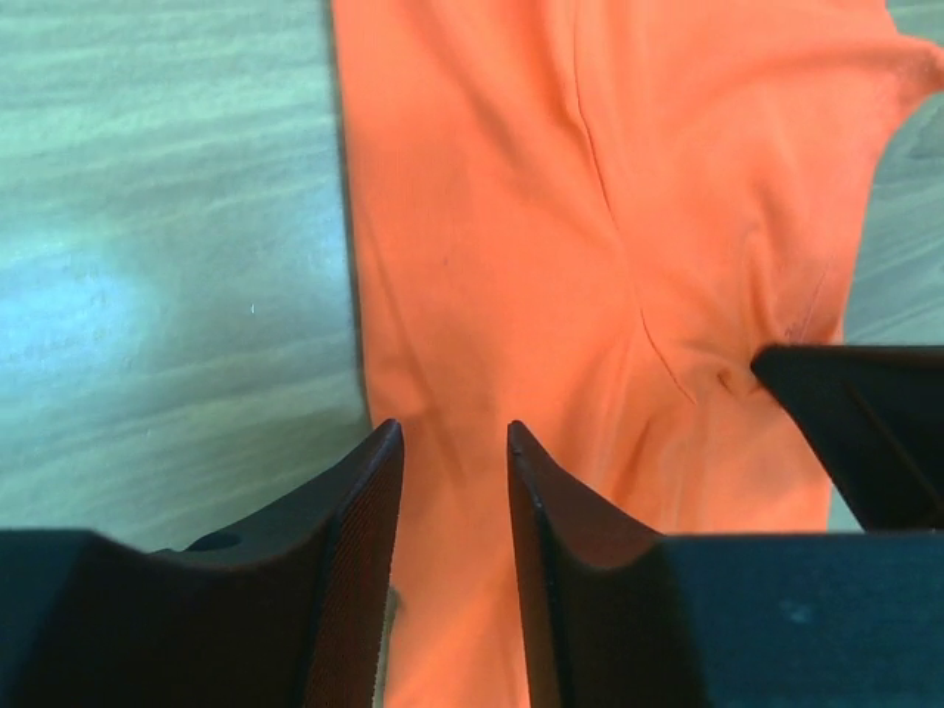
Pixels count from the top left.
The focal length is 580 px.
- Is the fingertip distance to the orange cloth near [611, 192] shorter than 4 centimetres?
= no
